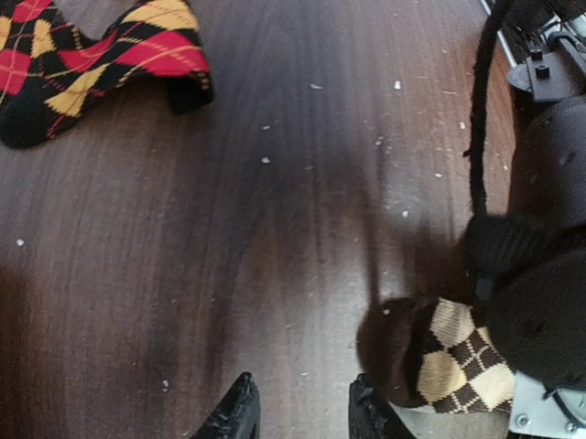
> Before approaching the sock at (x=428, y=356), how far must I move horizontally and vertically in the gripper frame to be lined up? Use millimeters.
Go 73 millimeters right and 47 millimeters down.
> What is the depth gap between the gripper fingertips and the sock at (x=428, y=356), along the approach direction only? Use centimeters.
5.3 centimeters along the approach axis.
